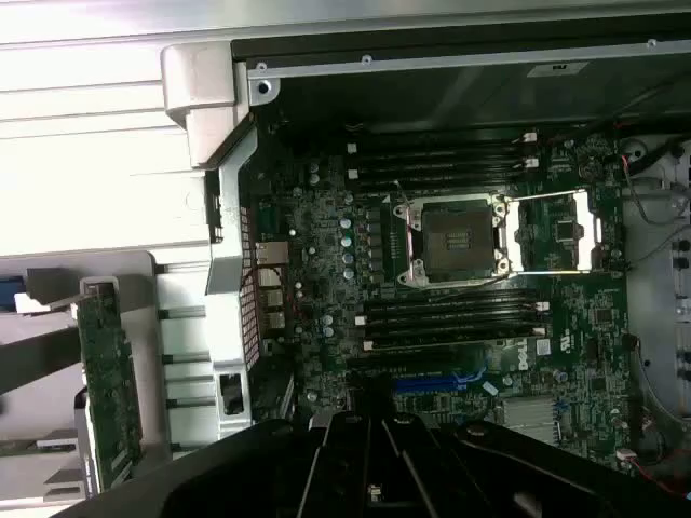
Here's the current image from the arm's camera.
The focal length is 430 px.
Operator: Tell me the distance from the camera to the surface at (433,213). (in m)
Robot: Roughly 0.348m from the viewpoint.
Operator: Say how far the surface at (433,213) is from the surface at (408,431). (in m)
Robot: I get 0.265m.
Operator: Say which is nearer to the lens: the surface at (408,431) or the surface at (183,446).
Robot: The surface at (408,431) is nearer the lens.
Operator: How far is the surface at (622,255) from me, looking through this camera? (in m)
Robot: It's about 0.353m away.
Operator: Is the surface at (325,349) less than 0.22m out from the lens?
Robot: no
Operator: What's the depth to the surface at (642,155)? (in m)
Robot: The camera is 0.367m from the surface at (642,155).
